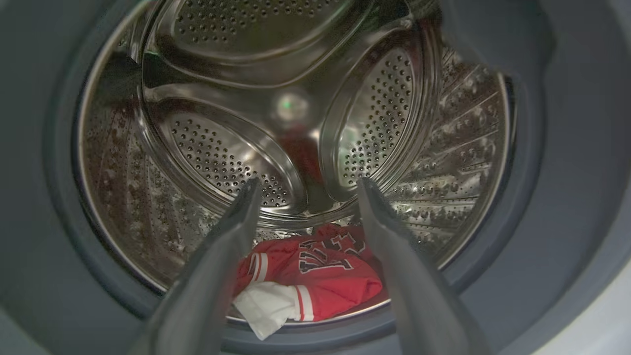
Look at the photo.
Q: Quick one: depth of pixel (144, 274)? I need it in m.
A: ~0.186 m.
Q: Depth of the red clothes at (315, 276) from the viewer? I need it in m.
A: ~0.289 m.
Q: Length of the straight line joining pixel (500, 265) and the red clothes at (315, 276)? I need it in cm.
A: ~18.5 cm.
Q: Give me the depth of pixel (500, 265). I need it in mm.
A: ~188 mm.
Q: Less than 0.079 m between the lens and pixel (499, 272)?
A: No.
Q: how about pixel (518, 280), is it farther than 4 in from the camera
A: Yes.
